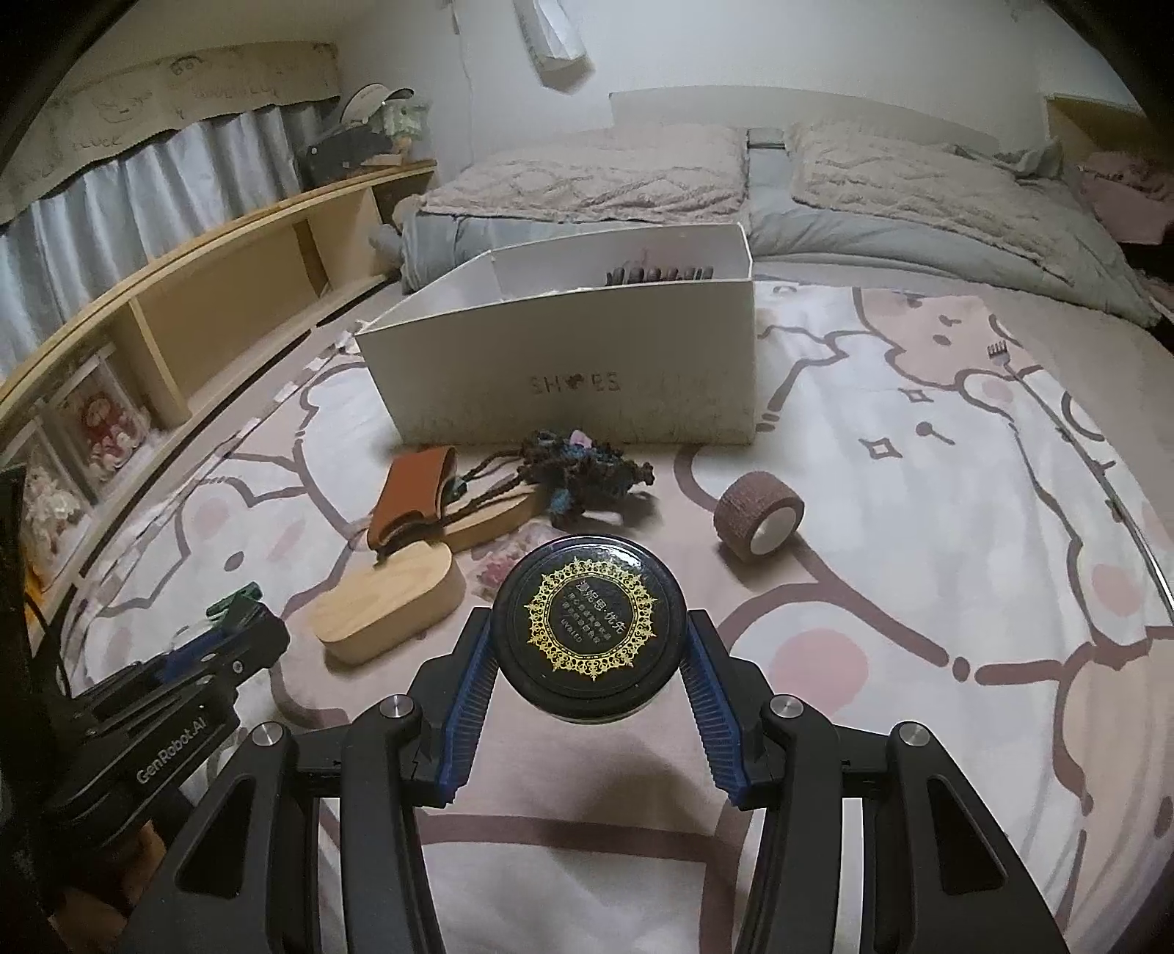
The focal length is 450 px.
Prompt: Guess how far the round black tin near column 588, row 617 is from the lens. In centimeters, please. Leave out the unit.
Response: 10.3

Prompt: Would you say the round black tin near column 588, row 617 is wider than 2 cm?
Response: yes

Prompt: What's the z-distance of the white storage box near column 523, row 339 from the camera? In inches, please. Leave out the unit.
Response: 11.0

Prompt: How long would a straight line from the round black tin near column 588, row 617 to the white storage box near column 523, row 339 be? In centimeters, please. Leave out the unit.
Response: 22.6

